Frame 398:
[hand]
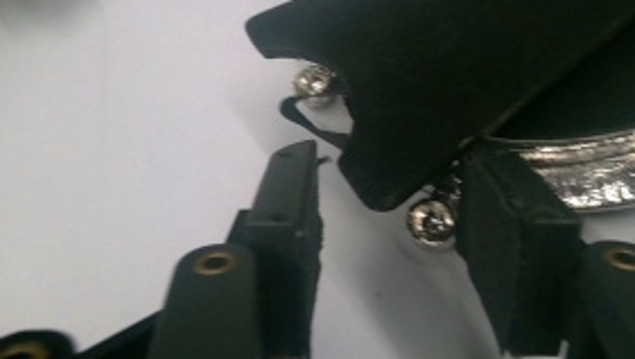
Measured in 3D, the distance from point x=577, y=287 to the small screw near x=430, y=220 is 3.6 centimeters.
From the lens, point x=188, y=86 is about 16.9 centimeters away.
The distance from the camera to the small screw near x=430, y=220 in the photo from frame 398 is 9.8 centimeters.
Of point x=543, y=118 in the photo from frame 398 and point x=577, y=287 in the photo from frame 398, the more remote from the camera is point x=543, y=118 in the photo from frame 398.
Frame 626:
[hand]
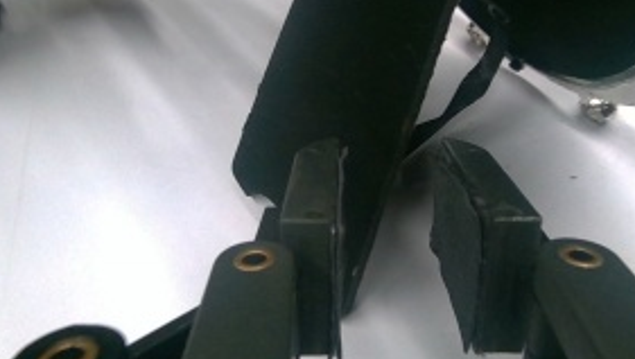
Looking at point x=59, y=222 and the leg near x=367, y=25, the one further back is point x=59, y=222.
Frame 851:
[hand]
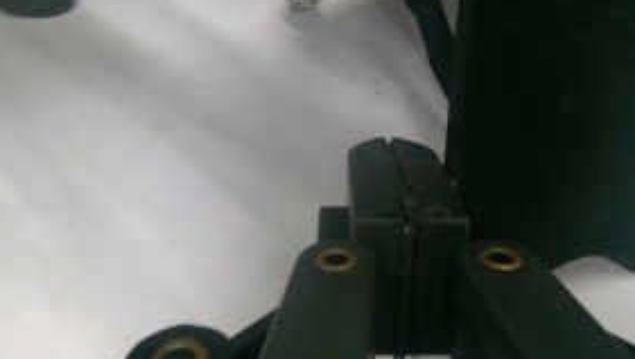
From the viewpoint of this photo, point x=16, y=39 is 16.7 centimeters away.
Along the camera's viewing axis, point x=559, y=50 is 8.2 centimeters out.
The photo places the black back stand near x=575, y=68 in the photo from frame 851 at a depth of 8.2 centimeters.
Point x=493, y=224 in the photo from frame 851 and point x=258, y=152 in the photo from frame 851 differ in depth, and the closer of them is point x=493, y=224 in the photo from frame 851.
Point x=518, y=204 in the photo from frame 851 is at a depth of 8.6 centimeters.
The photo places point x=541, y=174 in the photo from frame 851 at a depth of 8.6 centimeters.
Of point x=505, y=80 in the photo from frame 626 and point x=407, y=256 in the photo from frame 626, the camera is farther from point x=505, y=80 in the photo from frame 626.
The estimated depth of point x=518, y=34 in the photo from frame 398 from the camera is 11.8 centimeters.
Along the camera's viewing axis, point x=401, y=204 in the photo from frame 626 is 16.6 centimeters out.
